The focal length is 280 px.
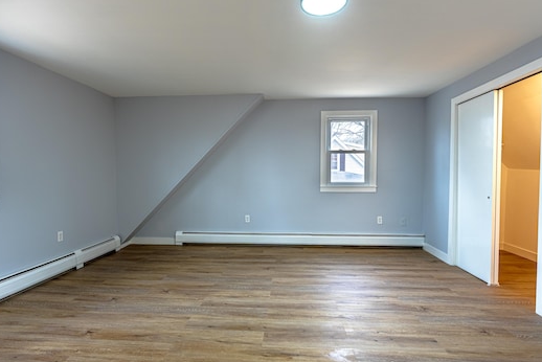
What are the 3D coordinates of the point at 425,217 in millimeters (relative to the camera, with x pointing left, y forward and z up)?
(-2310, 4134, -545)

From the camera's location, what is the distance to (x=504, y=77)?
2.57 m

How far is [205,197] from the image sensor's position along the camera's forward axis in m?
4.36

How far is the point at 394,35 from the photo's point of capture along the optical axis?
2178 mm

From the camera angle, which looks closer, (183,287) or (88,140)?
(183,287)

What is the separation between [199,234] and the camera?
4324 millimetres

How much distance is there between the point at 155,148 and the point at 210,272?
2.11 meters

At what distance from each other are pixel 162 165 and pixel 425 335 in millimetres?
3750

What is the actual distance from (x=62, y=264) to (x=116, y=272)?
1.84 feet

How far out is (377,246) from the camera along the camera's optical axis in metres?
4.20

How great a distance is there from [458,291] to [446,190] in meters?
1.34

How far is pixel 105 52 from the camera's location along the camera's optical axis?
99.4 inches

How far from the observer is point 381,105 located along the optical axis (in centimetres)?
418

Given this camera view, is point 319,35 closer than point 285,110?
Yes

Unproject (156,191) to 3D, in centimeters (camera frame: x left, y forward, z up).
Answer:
(174, 418, -17)

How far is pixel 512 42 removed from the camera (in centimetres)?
232

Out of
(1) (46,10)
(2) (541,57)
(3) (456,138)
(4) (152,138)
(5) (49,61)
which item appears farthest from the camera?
(4) (152,138)

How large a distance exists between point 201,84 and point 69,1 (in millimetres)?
1798

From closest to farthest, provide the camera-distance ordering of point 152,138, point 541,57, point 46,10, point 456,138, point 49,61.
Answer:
point 46,10 < point 541,57 < point 49,61 < point 456,138 < point 152,138

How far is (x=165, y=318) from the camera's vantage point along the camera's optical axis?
216 centimetres

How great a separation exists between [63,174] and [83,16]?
2026 mm

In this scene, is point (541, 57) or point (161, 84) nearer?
point (541, 57)

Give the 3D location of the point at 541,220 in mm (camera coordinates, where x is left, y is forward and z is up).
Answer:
(-2139, 2186, -313)
